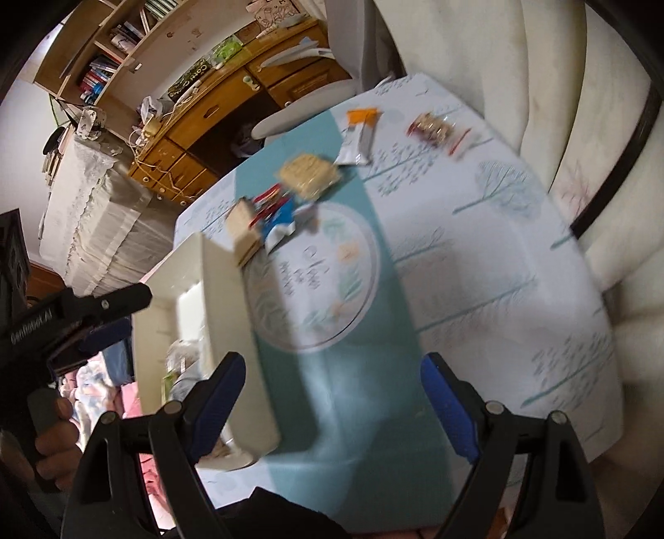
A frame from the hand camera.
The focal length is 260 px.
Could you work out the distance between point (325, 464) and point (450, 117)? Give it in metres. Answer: 0.504 m.
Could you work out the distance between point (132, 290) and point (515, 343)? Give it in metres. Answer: 0.323 m.
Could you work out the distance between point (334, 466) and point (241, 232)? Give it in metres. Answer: 0.358 m.
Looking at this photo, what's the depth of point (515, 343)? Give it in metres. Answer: 0.201 m.
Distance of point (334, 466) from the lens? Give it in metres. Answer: 0.242 m.
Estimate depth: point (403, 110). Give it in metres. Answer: 0.331 m.
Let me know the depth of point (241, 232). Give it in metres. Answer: 0.380 m.
